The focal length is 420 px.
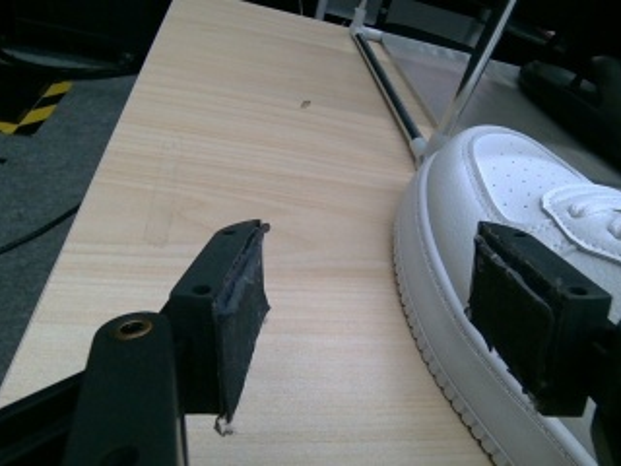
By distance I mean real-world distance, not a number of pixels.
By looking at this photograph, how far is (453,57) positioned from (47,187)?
98.1 centimetres

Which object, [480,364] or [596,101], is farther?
[596,101]

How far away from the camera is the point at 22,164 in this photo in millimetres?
1080

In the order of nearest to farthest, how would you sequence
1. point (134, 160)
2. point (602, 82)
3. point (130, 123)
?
point (134, 160) → point (130, 123) → point (602, 82)

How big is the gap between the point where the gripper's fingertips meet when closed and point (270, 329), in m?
0.06

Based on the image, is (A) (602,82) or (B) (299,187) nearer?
(B) (299,187)

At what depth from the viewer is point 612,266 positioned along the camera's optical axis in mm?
121

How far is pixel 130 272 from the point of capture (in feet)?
0.54

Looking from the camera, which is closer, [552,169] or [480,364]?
[480,364]

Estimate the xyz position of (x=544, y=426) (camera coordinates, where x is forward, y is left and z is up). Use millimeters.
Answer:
(122, -70, -58)

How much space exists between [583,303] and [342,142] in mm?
225

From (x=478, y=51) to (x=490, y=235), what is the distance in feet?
0.56

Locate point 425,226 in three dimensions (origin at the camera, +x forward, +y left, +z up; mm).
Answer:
(179, -50, 3)

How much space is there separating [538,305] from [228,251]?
0.06m

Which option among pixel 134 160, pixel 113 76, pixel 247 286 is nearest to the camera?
pixel 247 286

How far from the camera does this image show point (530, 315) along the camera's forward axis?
0.244ft

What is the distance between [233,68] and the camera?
32.2cm

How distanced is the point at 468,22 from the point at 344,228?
6.341ft

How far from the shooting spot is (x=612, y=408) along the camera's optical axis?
6.3 centimetres

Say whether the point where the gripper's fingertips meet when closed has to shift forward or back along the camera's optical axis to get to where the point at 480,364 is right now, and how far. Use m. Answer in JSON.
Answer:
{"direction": "forward", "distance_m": 0.027}

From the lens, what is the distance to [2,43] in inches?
52.63

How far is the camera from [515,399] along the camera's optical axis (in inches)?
5.08

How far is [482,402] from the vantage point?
14.0 centimetres

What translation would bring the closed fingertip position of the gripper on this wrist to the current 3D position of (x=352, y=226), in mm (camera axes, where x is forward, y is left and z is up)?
(103, -6, 11)

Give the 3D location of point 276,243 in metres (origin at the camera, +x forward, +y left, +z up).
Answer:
(0.195, 0.015, -0.005)

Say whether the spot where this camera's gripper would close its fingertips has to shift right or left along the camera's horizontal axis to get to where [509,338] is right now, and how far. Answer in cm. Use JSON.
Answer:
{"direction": "right", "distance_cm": 2.4}

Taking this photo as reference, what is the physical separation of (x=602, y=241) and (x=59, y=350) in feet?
0.58
